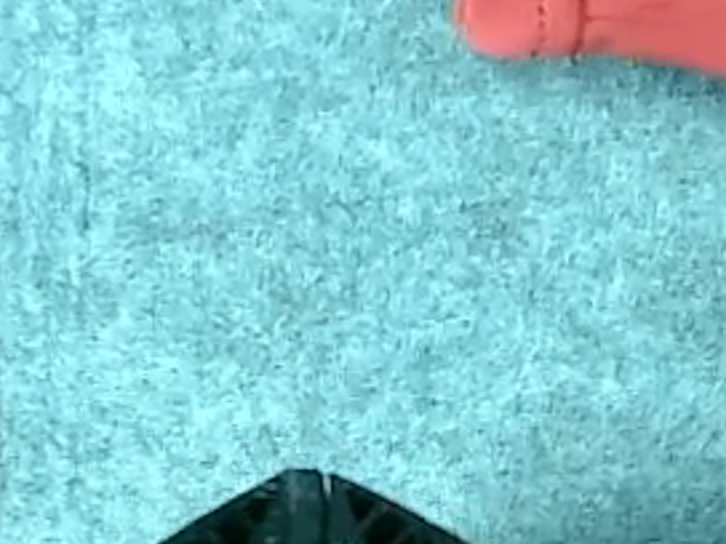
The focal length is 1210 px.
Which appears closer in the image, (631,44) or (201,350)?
(631,44)

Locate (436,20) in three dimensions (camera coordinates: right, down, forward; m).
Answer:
(0.012, -0.040, 0.194)

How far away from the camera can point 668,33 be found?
0.612 ft

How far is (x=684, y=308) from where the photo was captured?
8.43 inches

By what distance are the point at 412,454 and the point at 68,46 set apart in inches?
3.72

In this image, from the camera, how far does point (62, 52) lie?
0.196 metres

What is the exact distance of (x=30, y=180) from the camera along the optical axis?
205 mm

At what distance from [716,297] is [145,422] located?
0.105 meters

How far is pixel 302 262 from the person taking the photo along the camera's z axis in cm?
21.0

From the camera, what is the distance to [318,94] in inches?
7.82

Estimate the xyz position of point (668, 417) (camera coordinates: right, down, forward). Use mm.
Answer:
(56, 27, 223)

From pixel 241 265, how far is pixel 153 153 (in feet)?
0.080

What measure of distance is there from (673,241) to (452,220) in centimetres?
3.9

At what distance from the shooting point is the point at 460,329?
21.5cm

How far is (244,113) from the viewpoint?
0.200m

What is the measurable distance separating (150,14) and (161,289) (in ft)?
0.156

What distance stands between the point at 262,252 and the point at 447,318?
0.114 ft

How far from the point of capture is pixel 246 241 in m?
0.208

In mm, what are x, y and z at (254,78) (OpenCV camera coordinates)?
(-18, -31, 198)

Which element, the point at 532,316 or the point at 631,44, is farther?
the point at 532,316
